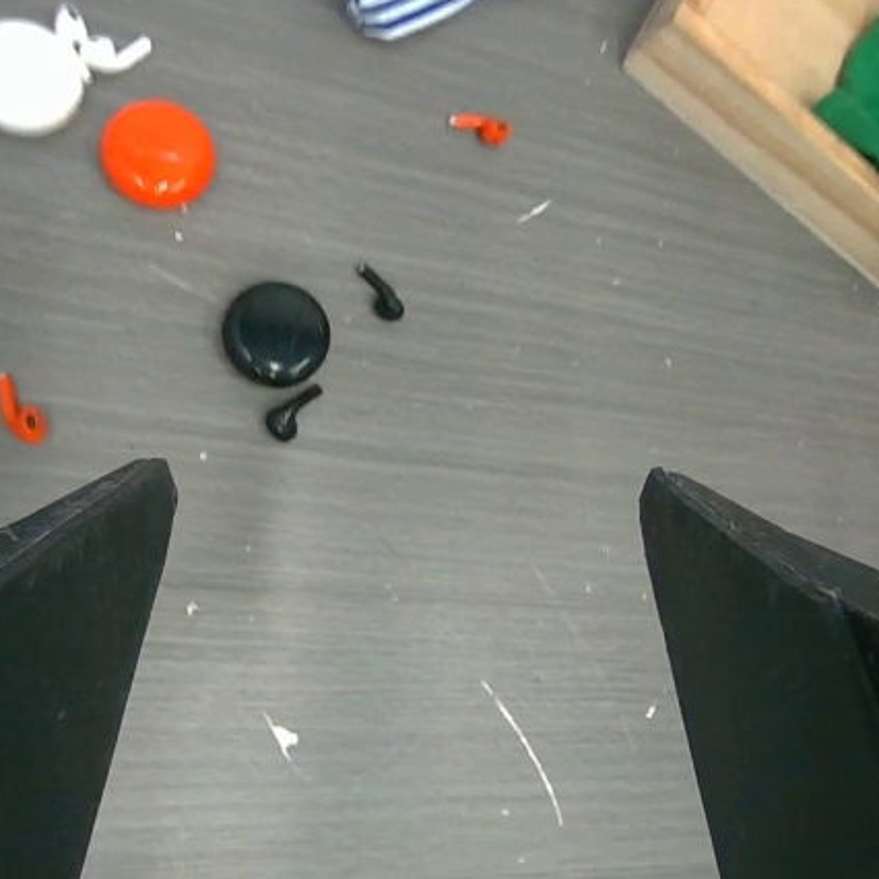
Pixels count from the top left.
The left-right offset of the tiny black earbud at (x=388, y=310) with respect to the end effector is 1.1 centimetres to the left.
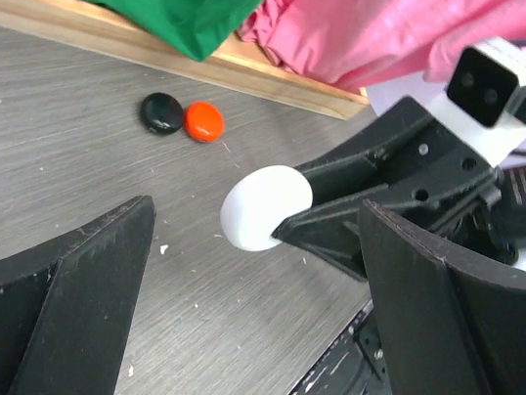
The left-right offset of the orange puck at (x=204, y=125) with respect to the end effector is 6.2 centimetres to the left.
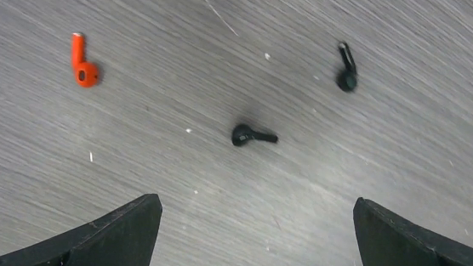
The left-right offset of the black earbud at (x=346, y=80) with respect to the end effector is 5.8 centimetres to the right.
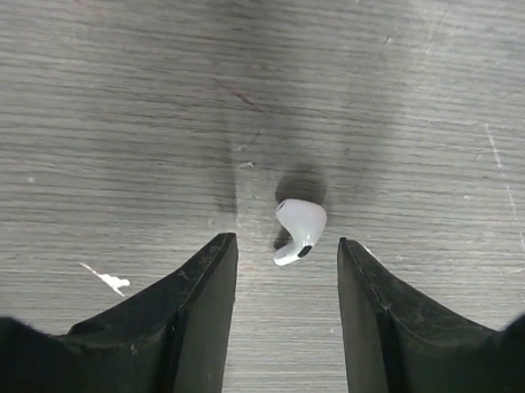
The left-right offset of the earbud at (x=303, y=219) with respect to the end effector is 0.6 centimetres to the right.
